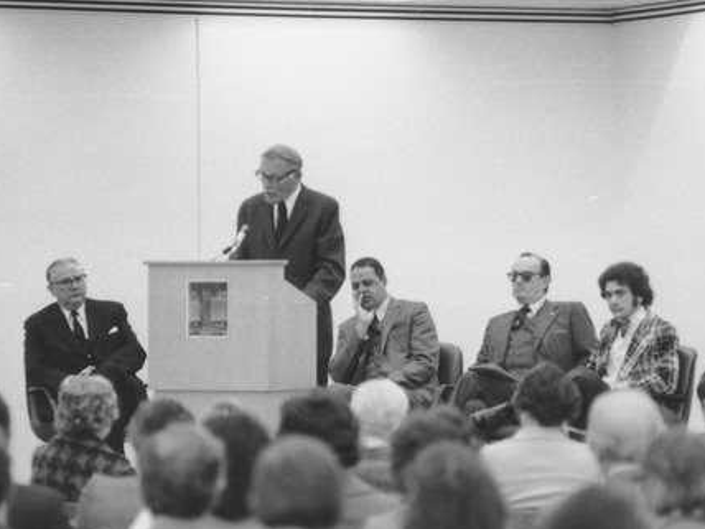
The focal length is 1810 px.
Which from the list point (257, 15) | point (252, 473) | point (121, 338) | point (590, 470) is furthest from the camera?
point (257, 15)

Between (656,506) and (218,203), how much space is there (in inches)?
241

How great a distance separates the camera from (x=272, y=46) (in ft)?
34.6

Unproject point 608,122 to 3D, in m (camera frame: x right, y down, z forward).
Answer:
(1.52, -0.84, 10.71)

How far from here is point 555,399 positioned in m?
5.97

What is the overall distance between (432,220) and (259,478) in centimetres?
613

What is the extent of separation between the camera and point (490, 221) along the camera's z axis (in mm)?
10688

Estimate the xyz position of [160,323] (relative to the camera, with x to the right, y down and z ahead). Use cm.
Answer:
(-76, 24, 720)

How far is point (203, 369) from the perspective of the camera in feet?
23.2

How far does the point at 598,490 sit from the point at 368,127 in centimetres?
622

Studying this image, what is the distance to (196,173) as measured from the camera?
34.5ft

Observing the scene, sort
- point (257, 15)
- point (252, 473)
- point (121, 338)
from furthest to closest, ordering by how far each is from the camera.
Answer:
point (257, 15)
point (121, 338)
point (252, 473)

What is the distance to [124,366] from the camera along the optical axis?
8132 mm

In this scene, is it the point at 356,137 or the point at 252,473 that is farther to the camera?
the point at 356,137

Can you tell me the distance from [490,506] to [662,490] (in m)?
0.51

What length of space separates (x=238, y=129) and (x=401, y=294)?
1379 millimetres

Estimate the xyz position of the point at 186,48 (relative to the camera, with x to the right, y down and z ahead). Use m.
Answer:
(-0.94, -1.23, 10.31)

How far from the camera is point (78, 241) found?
9.99 m

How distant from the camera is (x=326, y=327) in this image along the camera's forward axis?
8.28m

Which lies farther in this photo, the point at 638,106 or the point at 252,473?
the point at 638,106

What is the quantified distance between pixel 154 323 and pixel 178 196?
3343 millimetres

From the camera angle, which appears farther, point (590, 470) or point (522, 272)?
point (522, 272)

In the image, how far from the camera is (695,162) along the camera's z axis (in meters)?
10.4
